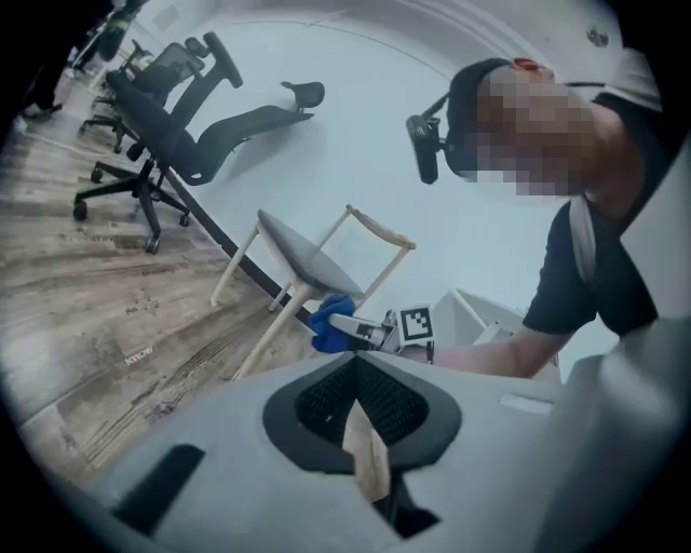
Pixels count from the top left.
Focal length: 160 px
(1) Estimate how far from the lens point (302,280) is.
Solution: 13.0 inches
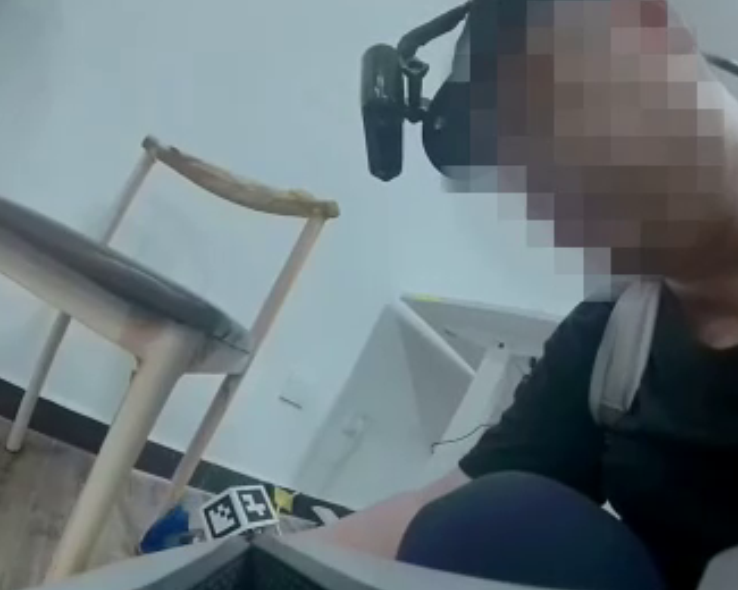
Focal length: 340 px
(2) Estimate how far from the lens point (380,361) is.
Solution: 42.8 inches
